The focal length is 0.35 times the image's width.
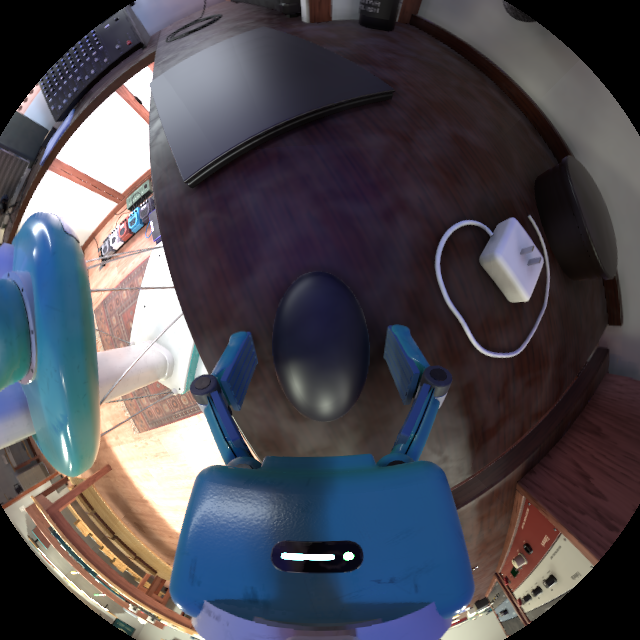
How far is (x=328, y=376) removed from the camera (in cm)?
12.3

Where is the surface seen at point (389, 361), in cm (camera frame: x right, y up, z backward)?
(4.3, -2.6, -13.1)

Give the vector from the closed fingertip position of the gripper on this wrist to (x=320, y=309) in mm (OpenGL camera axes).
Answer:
(0, 24, 12)

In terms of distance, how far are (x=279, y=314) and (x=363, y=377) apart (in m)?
0.06

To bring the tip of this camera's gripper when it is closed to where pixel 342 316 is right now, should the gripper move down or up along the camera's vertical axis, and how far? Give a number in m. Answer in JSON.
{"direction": "up", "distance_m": 0.020}

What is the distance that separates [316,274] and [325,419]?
0.09 metres

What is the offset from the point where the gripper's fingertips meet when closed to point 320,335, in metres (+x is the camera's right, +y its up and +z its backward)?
(0.000, 0.009, 0.013)

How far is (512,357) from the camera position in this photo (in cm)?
15.2

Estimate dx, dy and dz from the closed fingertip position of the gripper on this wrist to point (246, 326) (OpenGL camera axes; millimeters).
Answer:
(-54, 13, -21)

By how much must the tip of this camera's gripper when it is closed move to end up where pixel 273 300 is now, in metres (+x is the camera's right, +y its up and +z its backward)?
(-0.033, 0.032, -0.020)

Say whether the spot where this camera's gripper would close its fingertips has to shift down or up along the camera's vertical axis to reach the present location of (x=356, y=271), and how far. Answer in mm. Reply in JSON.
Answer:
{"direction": "up", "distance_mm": 52}

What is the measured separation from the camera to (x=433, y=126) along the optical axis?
0.476ft

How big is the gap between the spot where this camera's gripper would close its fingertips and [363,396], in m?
0.06

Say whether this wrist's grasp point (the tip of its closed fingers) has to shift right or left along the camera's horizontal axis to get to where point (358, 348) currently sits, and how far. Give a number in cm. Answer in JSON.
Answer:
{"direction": "right", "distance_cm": 2.2}

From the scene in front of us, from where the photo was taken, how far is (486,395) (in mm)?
154

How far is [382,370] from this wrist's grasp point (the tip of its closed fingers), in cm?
5.3

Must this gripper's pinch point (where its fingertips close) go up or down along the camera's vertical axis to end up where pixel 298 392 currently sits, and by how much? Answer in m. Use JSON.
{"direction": "down", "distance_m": 0.025}

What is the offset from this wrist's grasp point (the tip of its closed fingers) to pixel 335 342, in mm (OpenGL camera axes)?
(9, 6, 13)

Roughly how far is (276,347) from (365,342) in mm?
53

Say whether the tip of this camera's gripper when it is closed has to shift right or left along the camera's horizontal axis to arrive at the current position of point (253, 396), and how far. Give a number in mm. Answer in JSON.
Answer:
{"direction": "left", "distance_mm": 51}
